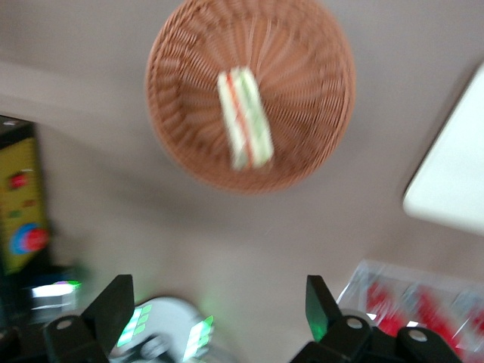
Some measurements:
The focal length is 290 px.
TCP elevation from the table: 0.355 m.
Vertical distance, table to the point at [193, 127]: 0.016 m.
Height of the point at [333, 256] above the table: 0.000 m.
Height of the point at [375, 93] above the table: 0.000 m.
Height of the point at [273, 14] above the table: 0.017 m.
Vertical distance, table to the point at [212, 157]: 0.026 m.
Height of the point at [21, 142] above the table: 0.040 m.
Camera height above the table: 0.474 m.
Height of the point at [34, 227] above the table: 0.050 m.
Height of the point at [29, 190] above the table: 0.043 m.
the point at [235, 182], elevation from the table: 0.050 m.
